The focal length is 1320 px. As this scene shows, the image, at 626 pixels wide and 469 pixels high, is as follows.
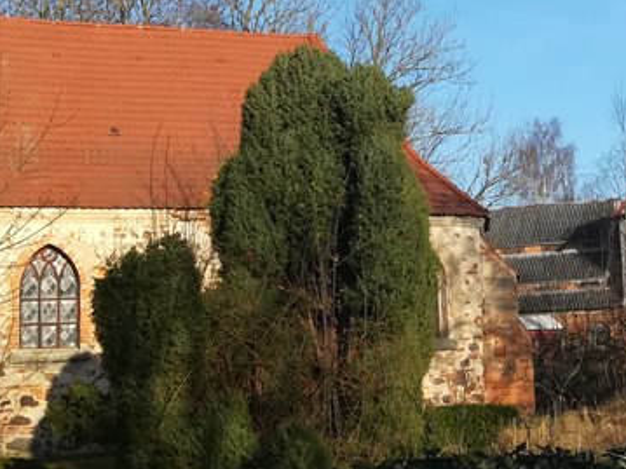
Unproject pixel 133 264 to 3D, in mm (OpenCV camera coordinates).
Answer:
(-1781, 288, 13579)

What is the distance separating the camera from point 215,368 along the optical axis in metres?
12.9

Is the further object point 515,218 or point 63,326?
point 515,218

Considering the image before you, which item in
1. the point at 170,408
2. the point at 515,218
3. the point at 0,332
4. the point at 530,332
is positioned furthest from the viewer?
the point at 515,218

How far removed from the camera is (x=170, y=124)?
2149 cm

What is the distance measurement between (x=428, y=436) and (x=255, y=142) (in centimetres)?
385

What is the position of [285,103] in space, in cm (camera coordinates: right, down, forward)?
(-30, -145, 1471)

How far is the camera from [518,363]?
70.1ft

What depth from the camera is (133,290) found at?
1347cm

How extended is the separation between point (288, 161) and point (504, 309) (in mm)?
7978

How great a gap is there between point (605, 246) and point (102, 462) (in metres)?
34.5

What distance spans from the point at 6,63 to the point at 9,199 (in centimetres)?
289

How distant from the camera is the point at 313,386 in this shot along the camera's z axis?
12.9 m

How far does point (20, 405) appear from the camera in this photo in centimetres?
2012

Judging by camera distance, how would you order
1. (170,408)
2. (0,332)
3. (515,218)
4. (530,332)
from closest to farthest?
(170,408), (0,332), (530,332), (515,218)

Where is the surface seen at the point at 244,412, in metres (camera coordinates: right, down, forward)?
(-0.60, 1.61, 12.27)

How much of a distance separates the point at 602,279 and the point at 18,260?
99.3 ft

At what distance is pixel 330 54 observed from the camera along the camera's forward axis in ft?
50.1

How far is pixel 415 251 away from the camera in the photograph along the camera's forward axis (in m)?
14.4

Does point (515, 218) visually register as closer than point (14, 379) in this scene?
No

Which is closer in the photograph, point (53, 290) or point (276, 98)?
point (276, 98)

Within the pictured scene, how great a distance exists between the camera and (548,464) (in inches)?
241

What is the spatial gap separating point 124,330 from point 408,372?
9.33ft
